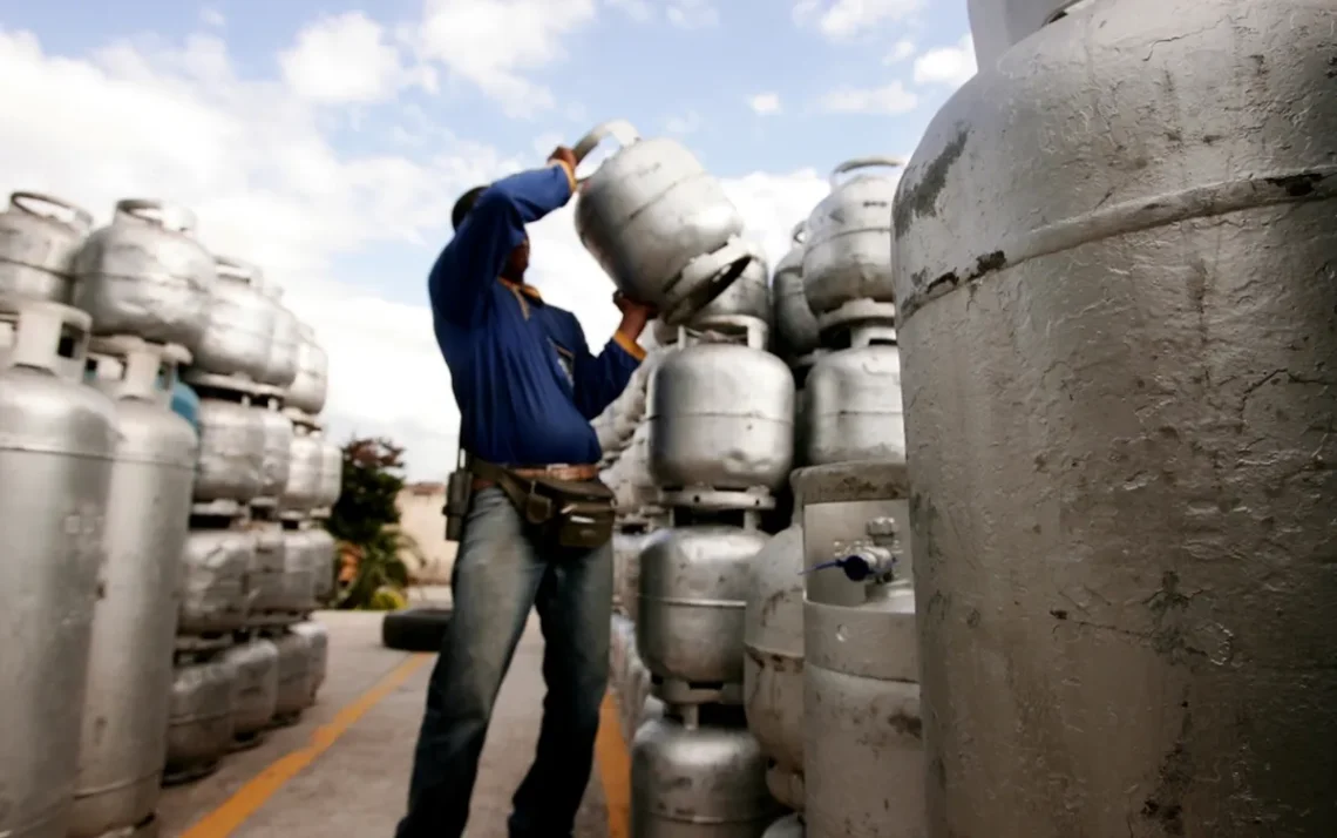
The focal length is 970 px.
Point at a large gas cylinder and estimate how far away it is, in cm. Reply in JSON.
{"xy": [134, 589], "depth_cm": 239.3}
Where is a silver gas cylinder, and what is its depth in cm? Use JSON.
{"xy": [860, 654], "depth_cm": 143.6}
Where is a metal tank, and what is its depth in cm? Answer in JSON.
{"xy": [779, 663], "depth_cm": 182.8}
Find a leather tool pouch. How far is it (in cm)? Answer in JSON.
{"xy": [557, 506], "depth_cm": 215.8}
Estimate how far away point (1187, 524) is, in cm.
87.7
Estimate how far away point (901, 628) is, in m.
1.401
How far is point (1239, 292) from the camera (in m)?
0.871
